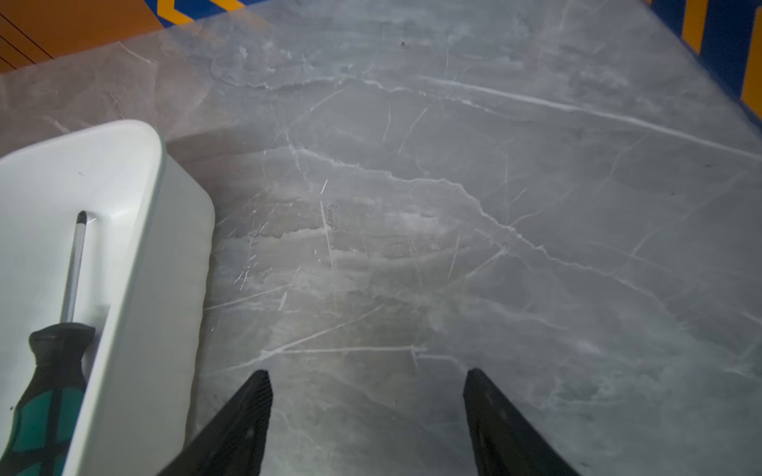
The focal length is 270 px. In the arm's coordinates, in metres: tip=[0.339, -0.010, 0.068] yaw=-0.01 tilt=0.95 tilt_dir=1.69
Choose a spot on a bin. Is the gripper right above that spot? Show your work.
Bin: at (173, 267)
Spot straight below the gripper: (394, 386)
Gap right in the picture ≈ -0.122 m
Gap up in the picture ≈ 0.055 m
Picture right, in the arm's axes = (cos(yaw), sin(yaw)) = (cos(-0.01), sin(-0.01)) = (1.000, -0.010)
Picture up, in the arm's axes = (-sin(yaw), cos(yaw)) = (0.010, 1.000)
Move = gap right * picture right + gap up * picture up = -0.122 * (1.000, -0.010) + 0.055 * (0.010, 1.000) = (-0.121, 0.056) m
New position = tip + move = (0.339, -0.010) + (-0.121, 0.056) = (0.218, 0.046) m
Distance to move = sqrt((-0.121)^2 + 0.056^2) = 0.133 m
Lined up (within 0.02 m)? 0.133 >= 0.02, so no
